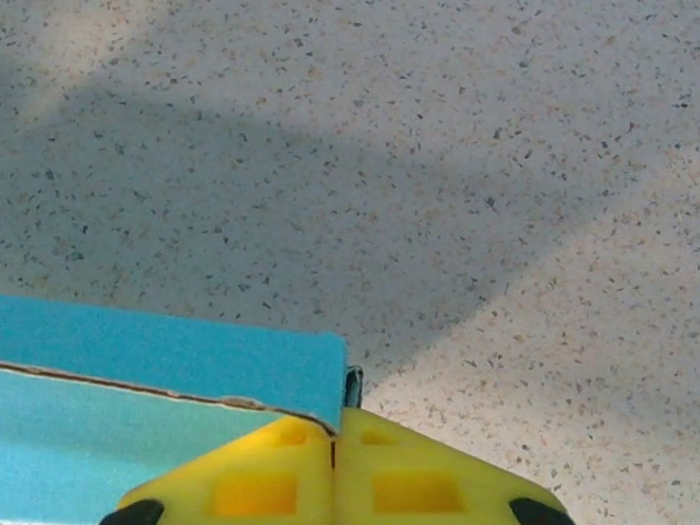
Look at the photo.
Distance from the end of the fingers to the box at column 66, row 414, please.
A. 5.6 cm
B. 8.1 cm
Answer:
A.
